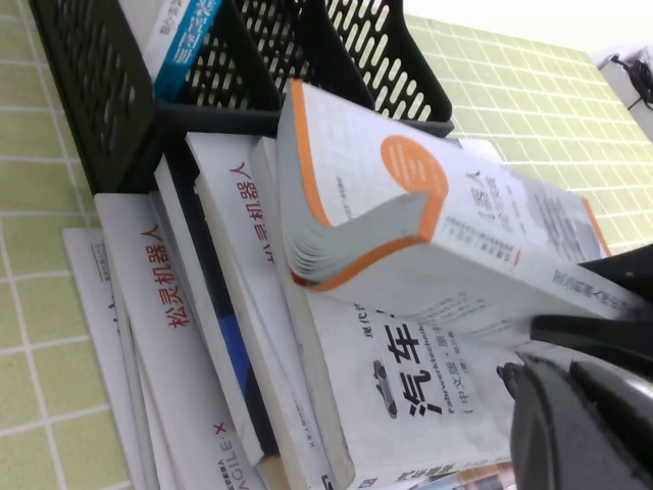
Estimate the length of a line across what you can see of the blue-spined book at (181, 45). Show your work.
Actual size ≈ 1.5 cm
Edges: (173, 41), (197, 53)
Size in the image = √((197 − 173)² + (53 − 41)²) = 27 px
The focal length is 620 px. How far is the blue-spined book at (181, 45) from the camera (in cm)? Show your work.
Distance = focal length × actual size / size in the image = 620 × 1.5 / 27 = 34.4 cm
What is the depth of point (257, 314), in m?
0.310
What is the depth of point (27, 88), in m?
0.426
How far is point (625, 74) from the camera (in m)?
1.140
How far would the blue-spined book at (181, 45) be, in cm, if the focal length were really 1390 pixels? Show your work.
Distance = focal length × actual size / size in the image = 1390 × 1.5 / 27 = 77.2 cm
